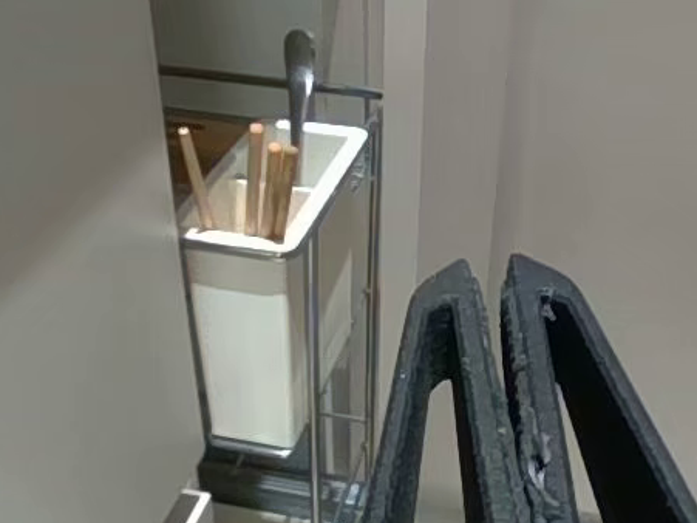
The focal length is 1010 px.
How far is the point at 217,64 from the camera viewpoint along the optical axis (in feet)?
2.661

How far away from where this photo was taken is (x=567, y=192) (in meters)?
0.848

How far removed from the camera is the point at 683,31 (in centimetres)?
75.7

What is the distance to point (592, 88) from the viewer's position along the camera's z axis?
2.625 feet

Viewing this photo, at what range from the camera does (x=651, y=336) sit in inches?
35.20

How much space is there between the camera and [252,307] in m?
0.611

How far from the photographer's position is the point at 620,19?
2.518ft

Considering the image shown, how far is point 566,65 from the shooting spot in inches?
31.42

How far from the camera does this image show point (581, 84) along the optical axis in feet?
2.629
